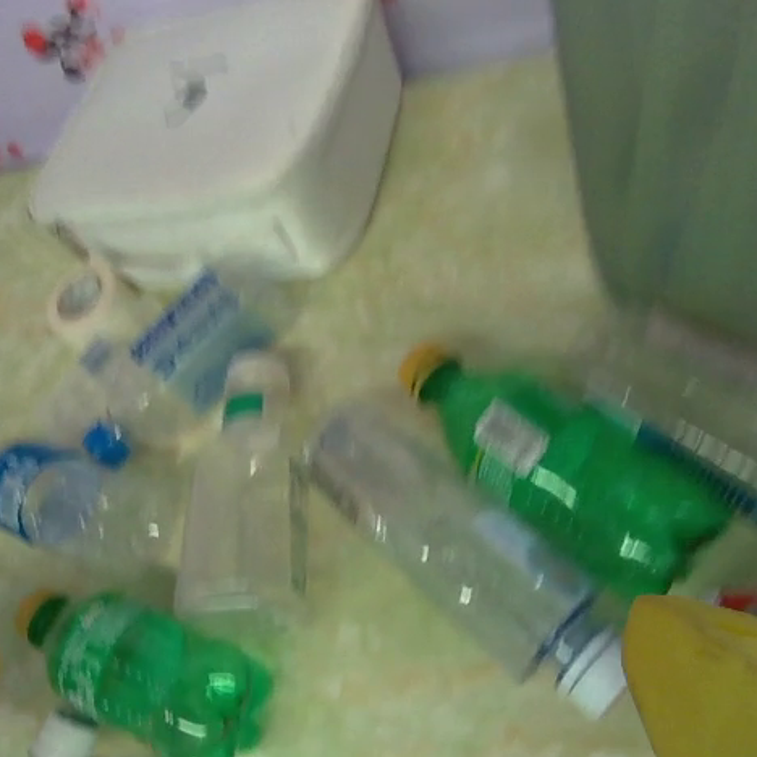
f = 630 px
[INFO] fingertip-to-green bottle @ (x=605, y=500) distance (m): 0.205
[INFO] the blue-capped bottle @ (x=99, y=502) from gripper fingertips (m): 0.300
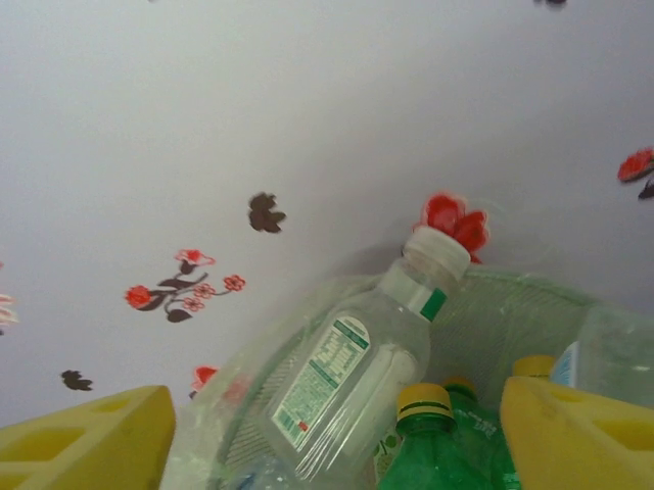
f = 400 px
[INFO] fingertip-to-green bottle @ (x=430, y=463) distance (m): 0.122
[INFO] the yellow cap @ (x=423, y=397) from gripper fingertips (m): 0.140
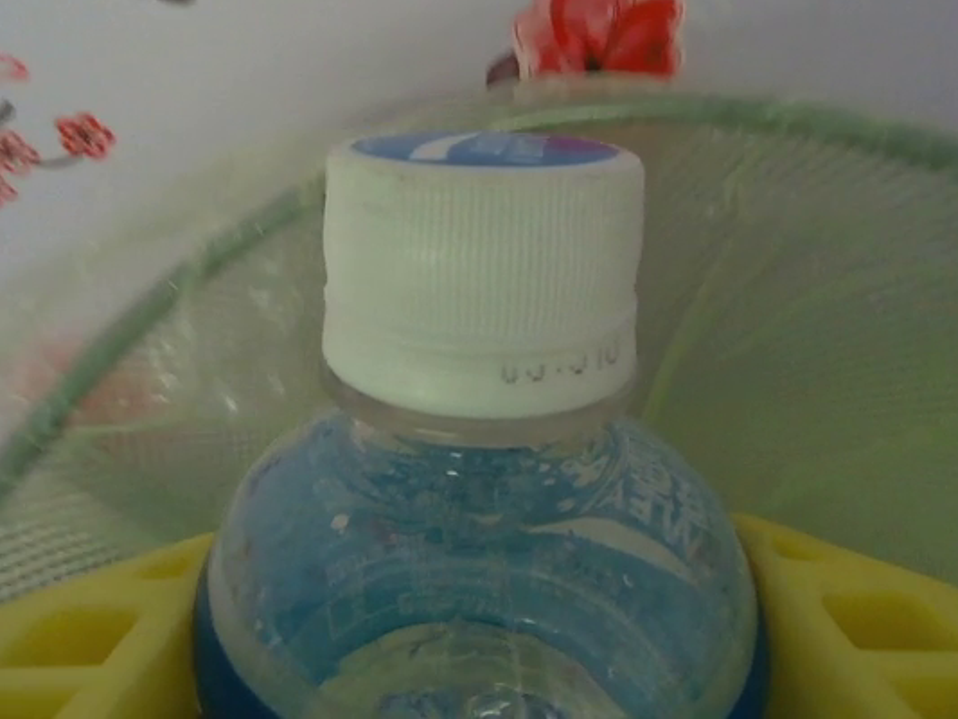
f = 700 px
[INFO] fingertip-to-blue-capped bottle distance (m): 0.027
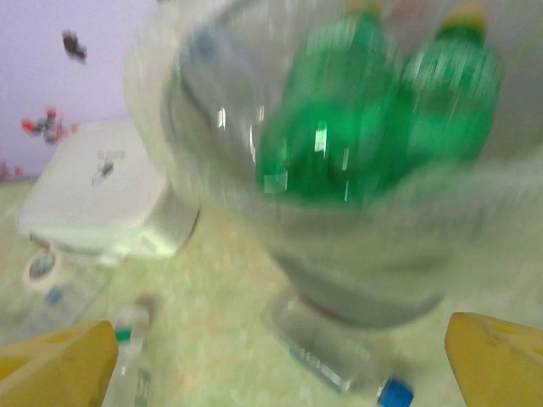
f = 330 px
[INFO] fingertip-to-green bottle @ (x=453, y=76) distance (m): 0.177
